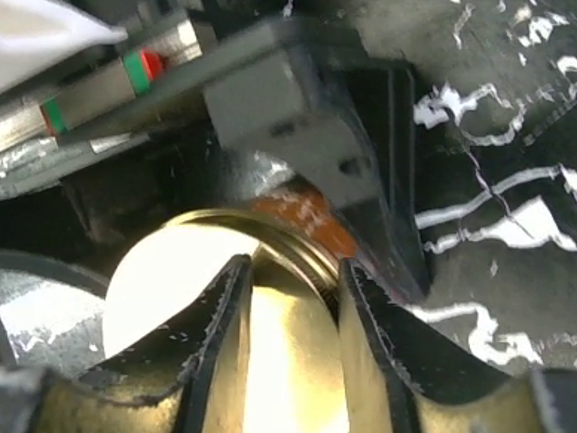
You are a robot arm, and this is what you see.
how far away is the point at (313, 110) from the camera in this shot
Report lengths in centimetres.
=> 11 cm
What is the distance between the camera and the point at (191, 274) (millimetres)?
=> 164 mm
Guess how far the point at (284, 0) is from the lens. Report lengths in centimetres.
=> 21 cm
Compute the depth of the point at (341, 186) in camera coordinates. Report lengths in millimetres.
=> 145 mm
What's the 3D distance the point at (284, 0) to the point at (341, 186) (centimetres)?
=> 9 cm
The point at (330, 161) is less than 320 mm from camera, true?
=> Yes
